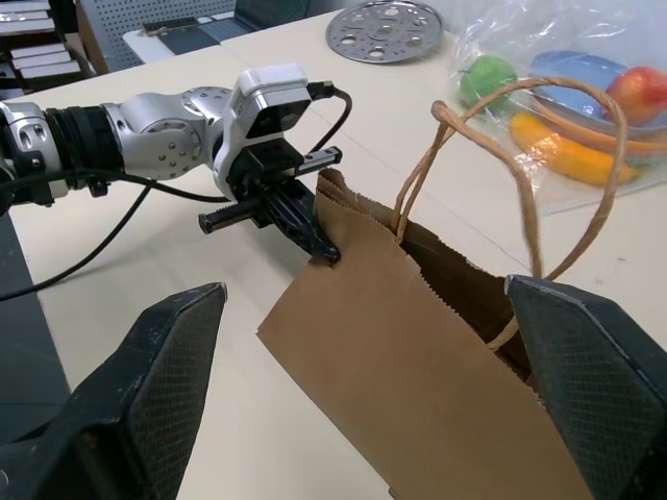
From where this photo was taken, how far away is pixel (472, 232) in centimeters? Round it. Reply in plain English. It's 44 cm away.
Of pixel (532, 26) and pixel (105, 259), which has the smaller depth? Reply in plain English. pixel (105, 259)
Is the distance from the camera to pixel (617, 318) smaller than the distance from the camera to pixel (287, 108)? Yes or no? Yes
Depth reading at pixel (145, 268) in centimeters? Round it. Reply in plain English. About 39 cm.
